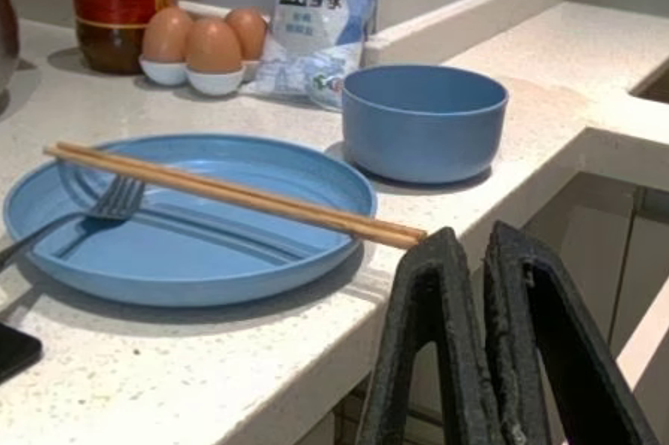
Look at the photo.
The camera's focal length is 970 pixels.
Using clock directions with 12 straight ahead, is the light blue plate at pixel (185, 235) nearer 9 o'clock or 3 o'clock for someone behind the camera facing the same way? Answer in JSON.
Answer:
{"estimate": "9 o'clock"}
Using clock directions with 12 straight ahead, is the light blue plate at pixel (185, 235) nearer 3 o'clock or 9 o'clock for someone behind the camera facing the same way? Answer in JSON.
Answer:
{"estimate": "9 o'clock"}
